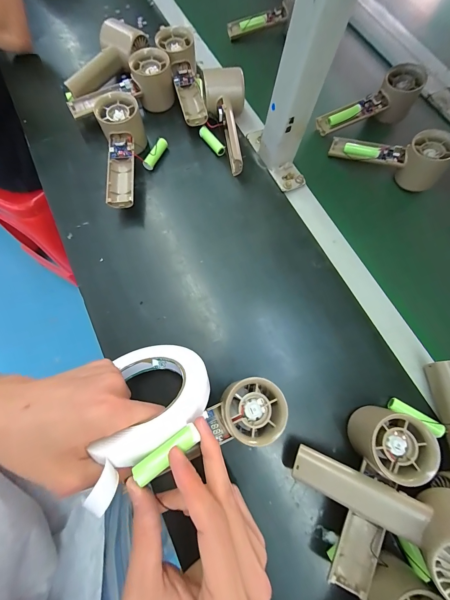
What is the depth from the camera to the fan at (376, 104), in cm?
40.6
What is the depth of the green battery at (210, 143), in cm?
38.5
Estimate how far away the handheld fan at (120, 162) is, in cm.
35.3
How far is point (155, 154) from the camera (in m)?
0.37
